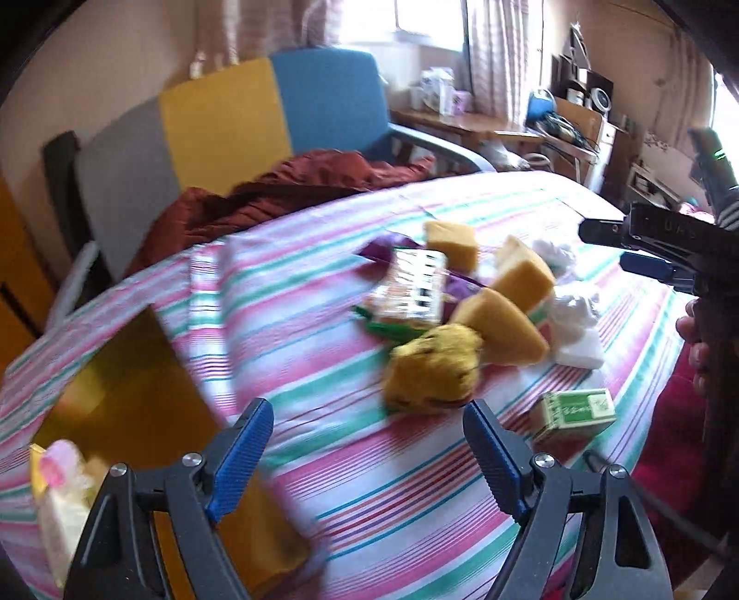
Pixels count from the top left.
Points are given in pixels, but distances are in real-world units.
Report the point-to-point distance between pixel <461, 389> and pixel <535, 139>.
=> 50.3 in
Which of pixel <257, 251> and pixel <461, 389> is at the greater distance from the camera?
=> Pixel <257, 251>
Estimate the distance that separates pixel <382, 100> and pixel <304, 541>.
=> 44.8 in
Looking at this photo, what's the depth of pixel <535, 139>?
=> 34.4 in
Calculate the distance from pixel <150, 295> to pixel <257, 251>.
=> 7.0 in
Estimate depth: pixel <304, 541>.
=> 5.7 in
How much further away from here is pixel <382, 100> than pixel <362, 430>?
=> 23.0 in
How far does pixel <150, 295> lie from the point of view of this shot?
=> 12.7 in
